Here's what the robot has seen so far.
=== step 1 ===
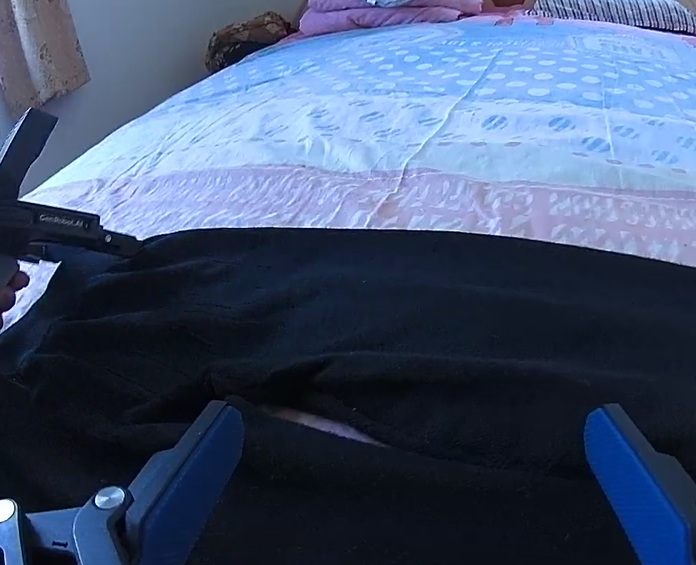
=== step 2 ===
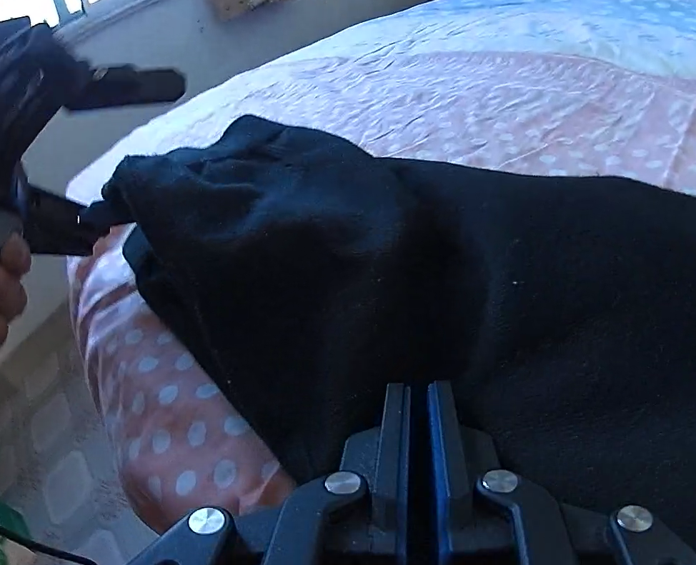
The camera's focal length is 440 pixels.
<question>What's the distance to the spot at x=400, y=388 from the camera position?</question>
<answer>4.3 inches.</answer>
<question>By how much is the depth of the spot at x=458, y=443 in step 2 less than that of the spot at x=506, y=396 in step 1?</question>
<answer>2.6 inches.</answer>
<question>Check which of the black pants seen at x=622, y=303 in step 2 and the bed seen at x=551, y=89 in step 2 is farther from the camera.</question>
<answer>The bed.</answer>
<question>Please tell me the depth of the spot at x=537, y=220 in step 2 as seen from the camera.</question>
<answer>5.2 inches.</answer>
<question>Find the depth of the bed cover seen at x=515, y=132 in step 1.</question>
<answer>16.0 inches.</answer>
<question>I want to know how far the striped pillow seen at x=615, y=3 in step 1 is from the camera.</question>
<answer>38.9 inches.</answer>
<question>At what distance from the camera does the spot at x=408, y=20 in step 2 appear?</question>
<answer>27.4 inches.</answer>
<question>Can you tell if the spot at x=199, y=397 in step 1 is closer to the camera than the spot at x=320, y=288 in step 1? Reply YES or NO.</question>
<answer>YES.</answer>
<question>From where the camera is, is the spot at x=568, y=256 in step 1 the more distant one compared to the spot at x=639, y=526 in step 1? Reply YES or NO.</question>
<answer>YES.</answer>
